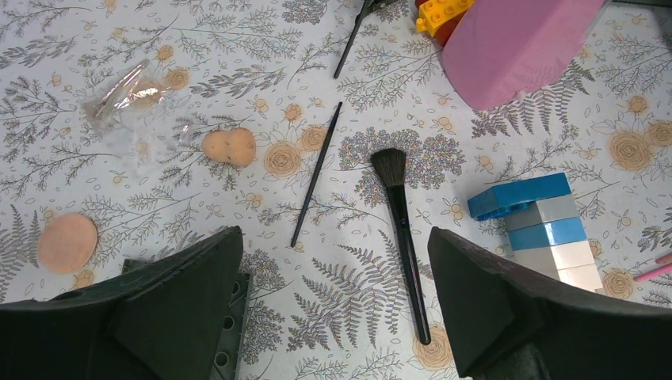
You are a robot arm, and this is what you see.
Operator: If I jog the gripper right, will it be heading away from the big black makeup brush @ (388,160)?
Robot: no
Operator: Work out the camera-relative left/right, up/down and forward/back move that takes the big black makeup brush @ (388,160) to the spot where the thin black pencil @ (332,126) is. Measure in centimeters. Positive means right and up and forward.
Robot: -5.7, 3.9, 2.5
